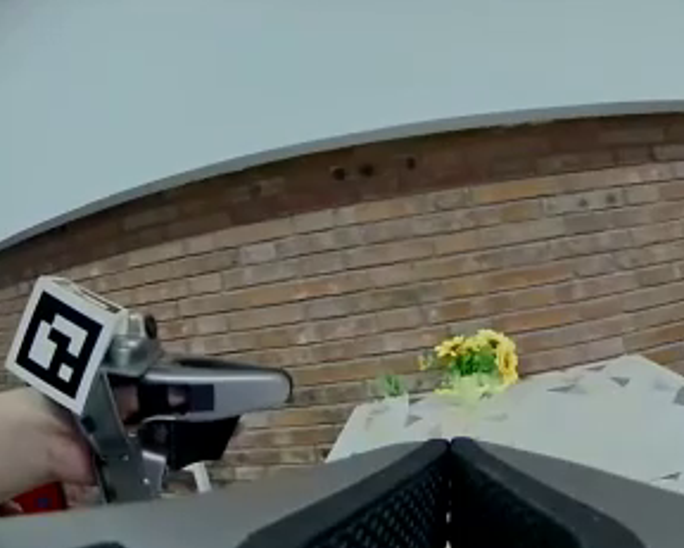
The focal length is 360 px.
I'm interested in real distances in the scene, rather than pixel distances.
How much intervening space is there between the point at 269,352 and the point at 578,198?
93.6 centimetres

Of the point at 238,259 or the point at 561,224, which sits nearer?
the point at 561,224

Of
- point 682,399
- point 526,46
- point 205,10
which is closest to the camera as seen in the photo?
point 682,399

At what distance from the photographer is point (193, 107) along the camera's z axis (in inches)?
35.39

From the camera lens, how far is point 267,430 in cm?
103.1

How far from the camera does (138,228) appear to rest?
1.130 m

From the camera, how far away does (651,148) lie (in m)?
0.706

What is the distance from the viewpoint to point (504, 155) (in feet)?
2.712

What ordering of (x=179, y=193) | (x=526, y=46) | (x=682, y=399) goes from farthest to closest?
(x=179, y=193)
(x=526, y=46)
(x=682, y=399)

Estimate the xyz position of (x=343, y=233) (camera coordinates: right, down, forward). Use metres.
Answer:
(0.001, -0.105, 0.948)

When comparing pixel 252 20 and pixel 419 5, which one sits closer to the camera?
pixel 419 5

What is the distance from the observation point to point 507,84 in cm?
69.5

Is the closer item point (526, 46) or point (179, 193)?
point (526, 46)

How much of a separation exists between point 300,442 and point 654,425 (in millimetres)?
890

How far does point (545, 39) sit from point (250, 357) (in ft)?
3.714

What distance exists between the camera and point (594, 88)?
25.07 inches

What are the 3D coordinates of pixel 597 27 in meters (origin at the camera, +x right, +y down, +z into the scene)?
(0.582, -0.630, 0.624)

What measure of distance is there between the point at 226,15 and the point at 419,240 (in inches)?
31.52

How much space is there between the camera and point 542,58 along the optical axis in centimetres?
66.8

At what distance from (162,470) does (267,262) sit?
786mm

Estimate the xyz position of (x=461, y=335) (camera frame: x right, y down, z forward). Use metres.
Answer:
(0.282, 0.151, 0.819)

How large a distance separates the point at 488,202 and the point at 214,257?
0.768 meters

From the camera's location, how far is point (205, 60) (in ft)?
2.912
